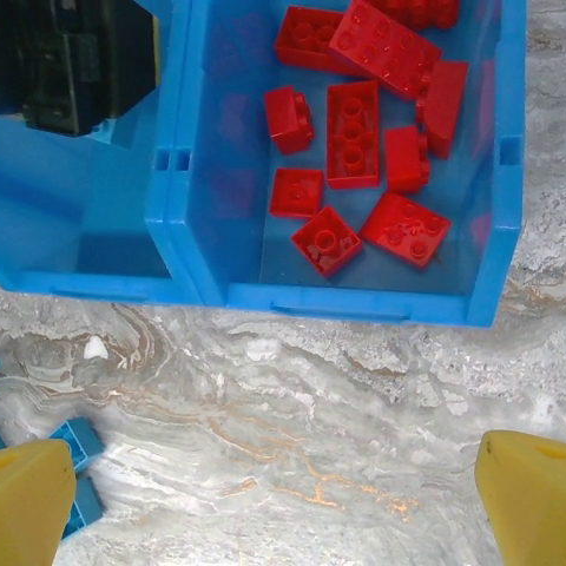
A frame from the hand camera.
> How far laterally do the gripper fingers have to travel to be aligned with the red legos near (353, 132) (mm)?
53 mm right
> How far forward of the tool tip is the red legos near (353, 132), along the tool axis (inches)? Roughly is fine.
~9 in
